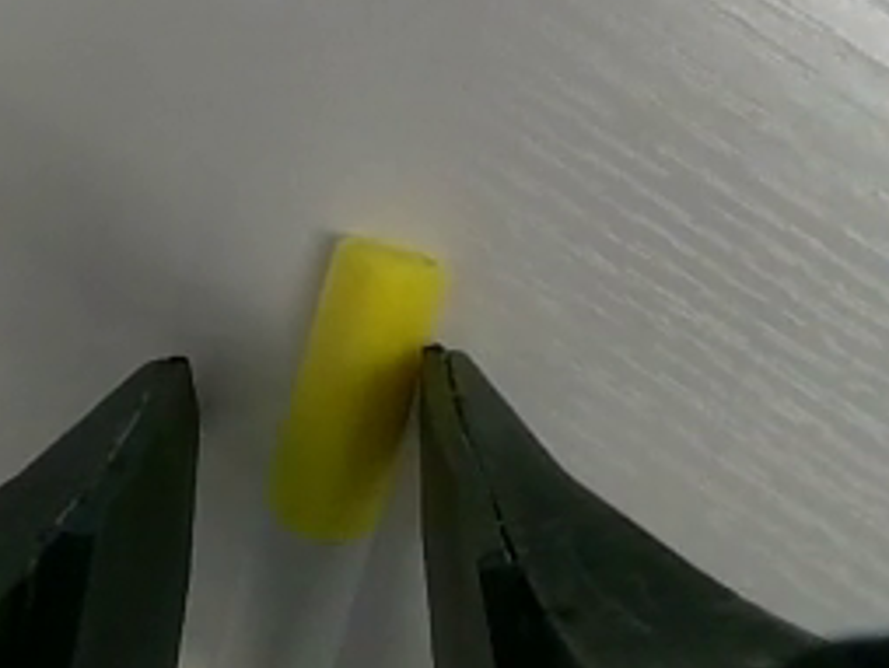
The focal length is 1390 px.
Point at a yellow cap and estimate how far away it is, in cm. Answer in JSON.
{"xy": [355, 386], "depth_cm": 14.6}
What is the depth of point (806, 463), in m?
0.149
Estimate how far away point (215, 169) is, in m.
0.148
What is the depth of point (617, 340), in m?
0.148
